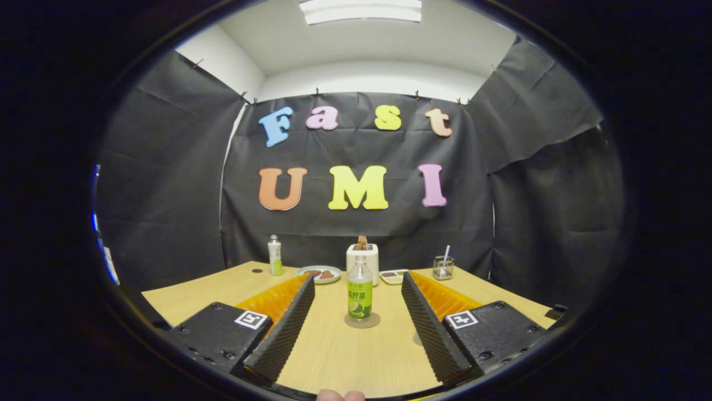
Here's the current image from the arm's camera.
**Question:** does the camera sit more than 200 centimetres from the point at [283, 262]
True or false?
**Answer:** False.

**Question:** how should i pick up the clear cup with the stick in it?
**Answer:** grip it gently and keep it upright

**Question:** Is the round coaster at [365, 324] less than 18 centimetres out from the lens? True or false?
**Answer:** False.

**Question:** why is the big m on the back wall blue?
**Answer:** it's not blue, it's yellow

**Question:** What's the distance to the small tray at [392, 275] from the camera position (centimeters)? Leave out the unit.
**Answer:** 69.4

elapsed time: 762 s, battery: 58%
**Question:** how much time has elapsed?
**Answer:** 762 s

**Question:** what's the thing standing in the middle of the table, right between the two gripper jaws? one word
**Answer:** bottle

